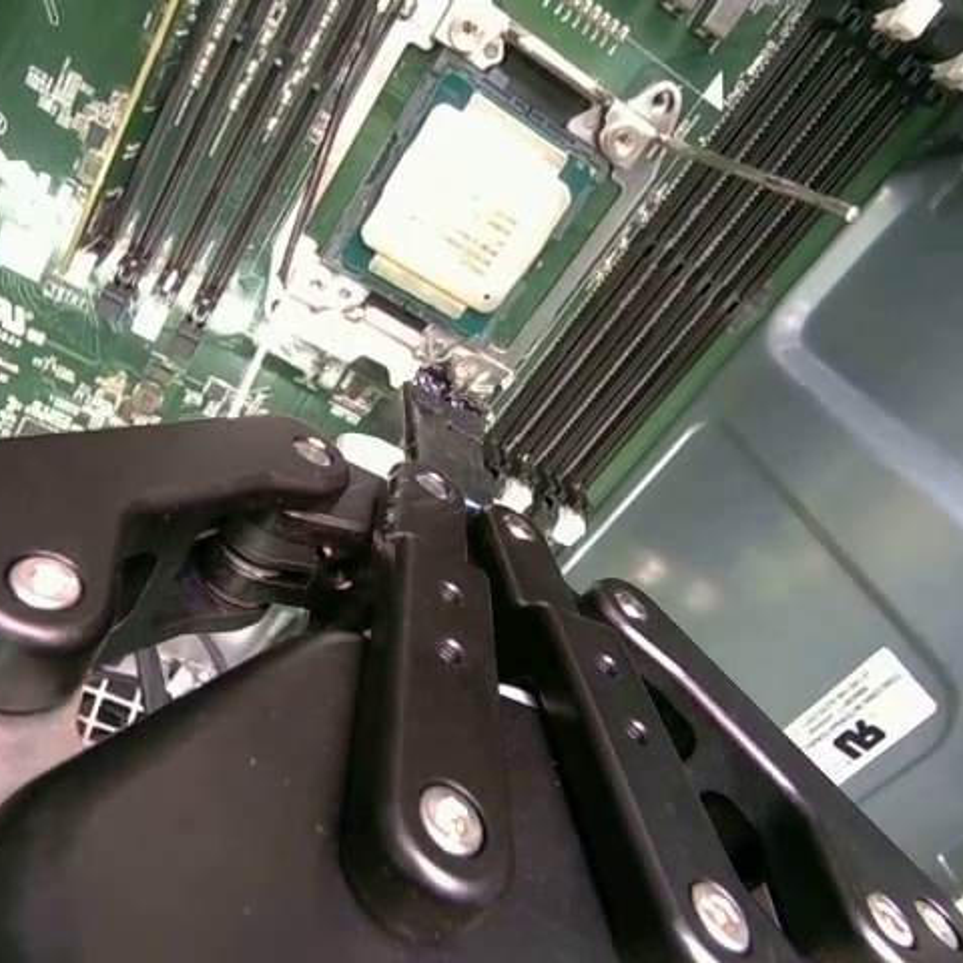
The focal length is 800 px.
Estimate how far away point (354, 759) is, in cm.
7.1
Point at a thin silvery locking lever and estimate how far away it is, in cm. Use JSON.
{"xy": [753, 173], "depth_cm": 15.9}
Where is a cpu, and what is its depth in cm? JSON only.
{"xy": [484, 201], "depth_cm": 19.8}
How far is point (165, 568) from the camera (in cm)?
9.9
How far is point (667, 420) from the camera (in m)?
0.24
